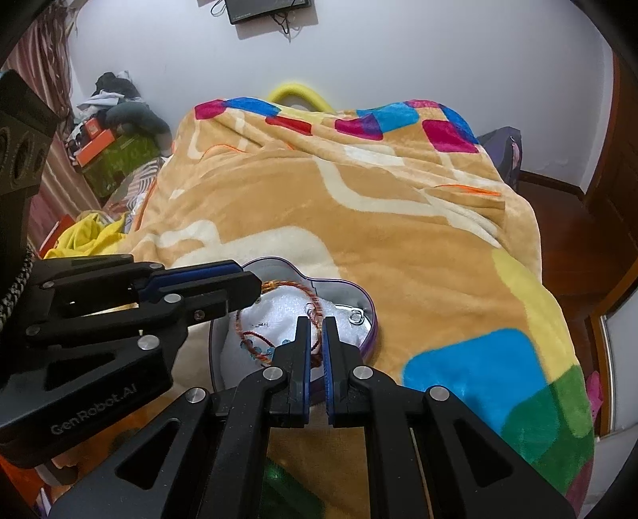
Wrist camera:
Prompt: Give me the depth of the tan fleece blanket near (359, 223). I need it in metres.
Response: ~0.205 m

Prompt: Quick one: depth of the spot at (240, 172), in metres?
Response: ~0.257 m

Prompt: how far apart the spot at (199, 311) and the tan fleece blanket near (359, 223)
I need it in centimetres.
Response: ~15.2 cm

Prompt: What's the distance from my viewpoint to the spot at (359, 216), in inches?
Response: ~8.2 in

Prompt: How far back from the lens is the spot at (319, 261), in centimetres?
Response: ~19.8 cm

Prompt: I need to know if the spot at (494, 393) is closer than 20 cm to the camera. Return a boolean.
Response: true

